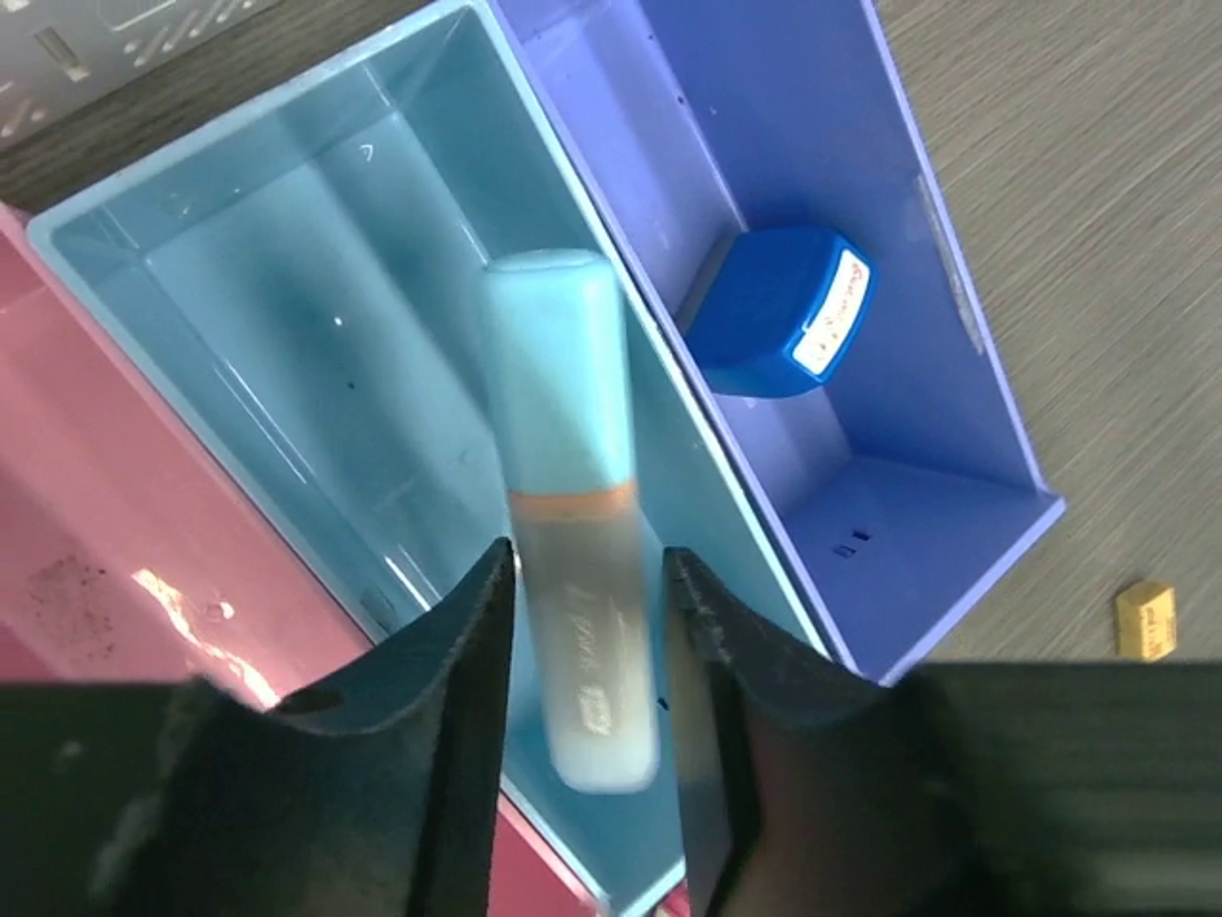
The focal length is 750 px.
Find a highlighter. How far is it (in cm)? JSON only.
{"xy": [548, 304], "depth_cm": 11.5}
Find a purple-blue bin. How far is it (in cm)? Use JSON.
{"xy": [715, 119], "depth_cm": 20.4}
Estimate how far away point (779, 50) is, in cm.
17.1
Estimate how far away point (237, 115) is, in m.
0.105
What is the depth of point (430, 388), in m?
0.197
